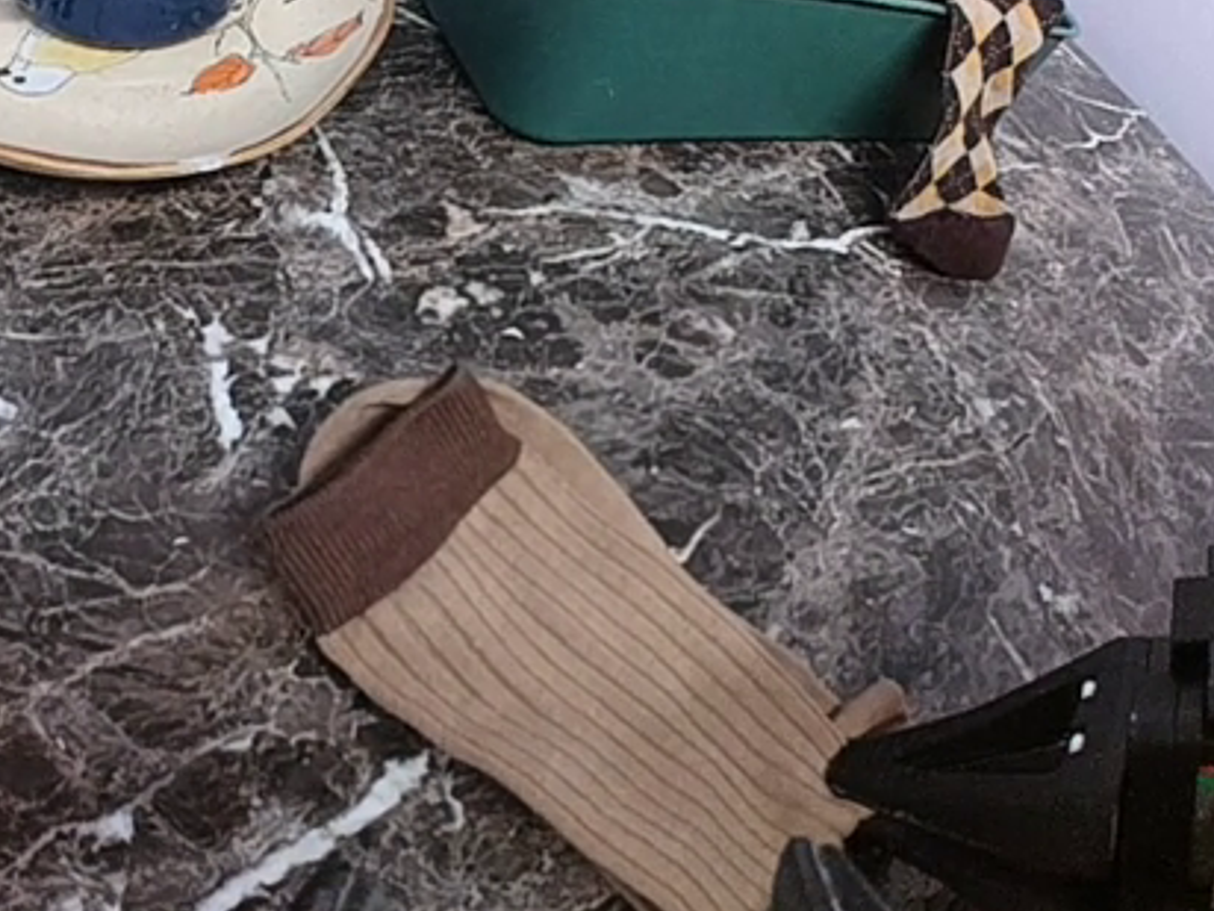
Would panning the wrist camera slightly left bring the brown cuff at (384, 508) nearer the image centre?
yes
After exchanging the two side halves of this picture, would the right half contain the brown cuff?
yes
